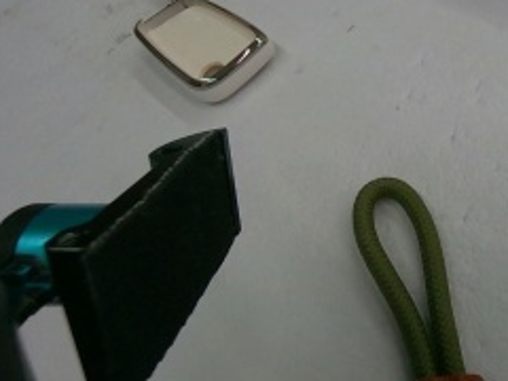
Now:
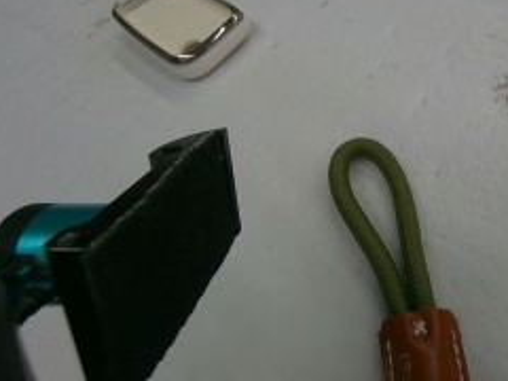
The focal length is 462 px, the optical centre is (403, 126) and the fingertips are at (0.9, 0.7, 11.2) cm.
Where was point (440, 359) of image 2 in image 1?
out of view
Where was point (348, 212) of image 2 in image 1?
[372, 260]
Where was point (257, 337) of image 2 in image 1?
out of view
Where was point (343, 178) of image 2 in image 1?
[368, 221]
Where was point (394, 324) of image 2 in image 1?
out of view
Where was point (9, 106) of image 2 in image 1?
[26, 121]
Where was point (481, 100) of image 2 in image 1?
out of view
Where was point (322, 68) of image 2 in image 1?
[347, 98]
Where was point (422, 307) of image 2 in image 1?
[450, 371]
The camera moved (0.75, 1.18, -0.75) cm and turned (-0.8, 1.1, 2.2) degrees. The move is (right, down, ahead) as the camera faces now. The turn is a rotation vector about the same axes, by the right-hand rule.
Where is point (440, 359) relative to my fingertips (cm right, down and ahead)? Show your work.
Match in image 1: out of view, so can't triangulate
Estimated depth ~ 12.6 cm
Right of the camera = (x - centre x) * depth / focal length = (440 - 403) * 12.6 / 462 = 1.0 cm
Down from the camera = (y - centre y) * depth / focal length = (359 - 126) * 12.6 / 462 = 6.4 cm
From the fingertips = (right, down, depth) - fingertips = (1.0, 6.4, 12.6) - (0.9, 0.7, 11.2) = (0.1, 5.7, 1.4) cm
Between the fingers? no
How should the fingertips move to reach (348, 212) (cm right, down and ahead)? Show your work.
Match in image 1: (372, 260)
Lens distortion: small
Without the rotation = (372, 260) rotated by (0.8, -1.1, -2.2) degrees = (368, 254)
Shift in y = 254 - 212 = 42 px
Pixels from centre = 254 - 126 = 128 px
Depth = (focal length * move down - pixels from centre * move ahead) / shift = (462 * 1.18 - 128 * (-0.75)) / 42 = (545.16 - (-96)) / 42 = 641.16 / 42 = 15.3 cm
Right of the camera = (x - centre x) * depth / focal length = (348 - 403) * 15.3 / 462 = -1.8 cm
Down from the camera = (y - centre y) * depth / focal length = (212 - 126) * 15.3 / 462 = 2.8 cm
From the fingertips = (right, down, depth) - fingertips = (-1.8, 2.8, 15.3) - (0.9, 0.7, 11.2) = (-2.7, 2.1, 4.1) cm
Between the fingers? no
